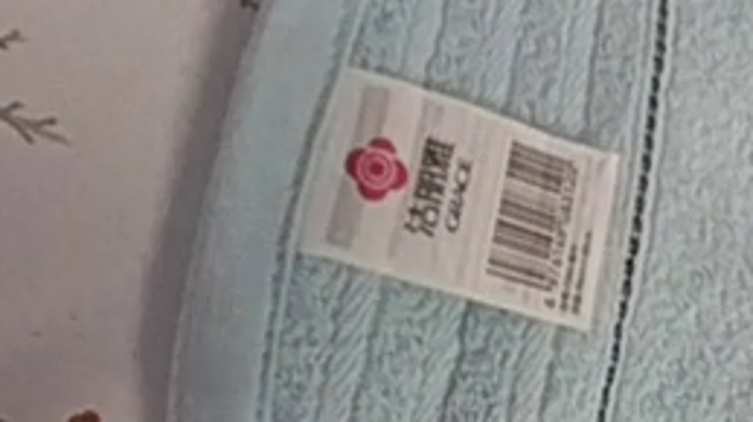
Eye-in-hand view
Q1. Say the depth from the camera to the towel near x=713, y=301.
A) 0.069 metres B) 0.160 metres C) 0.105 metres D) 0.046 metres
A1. B

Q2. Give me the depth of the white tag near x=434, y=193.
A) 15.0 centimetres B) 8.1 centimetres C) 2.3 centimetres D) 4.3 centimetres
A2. A

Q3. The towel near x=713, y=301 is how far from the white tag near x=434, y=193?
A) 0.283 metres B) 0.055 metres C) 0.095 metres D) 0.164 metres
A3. B

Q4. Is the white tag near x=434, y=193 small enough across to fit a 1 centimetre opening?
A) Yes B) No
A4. B

